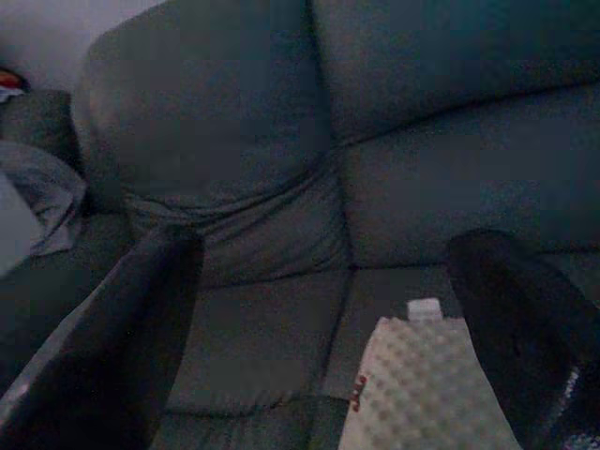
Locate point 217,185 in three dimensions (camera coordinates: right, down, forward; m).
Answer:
(-0.167, -0.079, 0.735)

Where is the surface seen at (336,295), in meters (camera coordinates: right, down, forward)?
(0.056, 0.123, 0.676)

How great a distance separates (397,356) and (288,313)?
0.256 m

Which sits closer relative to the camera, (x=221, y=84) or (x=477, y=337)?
(x=477, y=337)

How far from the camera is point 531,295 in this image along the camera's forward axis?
0.221 feet

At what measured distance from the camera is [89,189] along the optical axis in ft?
3.040

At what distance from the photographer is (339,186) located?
2.376ft

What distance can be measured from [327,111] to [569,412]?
67.6 cm

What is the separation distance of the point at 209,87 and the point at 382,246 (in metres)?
0.421

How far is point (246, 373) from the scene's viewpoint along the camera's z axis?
0.567 metres

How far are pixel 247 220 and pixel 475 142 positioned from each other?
0.428m

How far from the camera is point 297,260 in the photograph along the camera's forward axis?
74.7 cm

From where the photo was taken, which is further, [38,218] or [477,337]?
[38,218]

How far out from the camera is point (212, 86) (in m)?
0.671

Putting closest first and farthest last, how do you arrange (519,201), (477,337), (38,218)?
(477,337) → (519,201) → (38,218)

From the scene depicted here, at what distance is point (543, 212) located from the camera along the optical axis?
595mm

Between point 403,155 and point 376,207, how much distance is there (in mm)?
105

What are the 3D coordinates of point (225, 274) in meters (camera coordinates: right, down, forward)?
(-0.161, 0.098, 0.779)

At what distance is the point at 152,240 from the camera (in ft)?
0.269

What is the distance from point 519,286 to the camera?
0.070m

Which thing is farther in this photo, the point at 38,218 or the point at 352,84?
the point at 38,218

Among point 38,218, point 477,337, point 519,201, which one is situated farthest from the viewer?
point 38,218

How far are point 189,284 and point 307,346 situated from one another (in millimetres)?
523
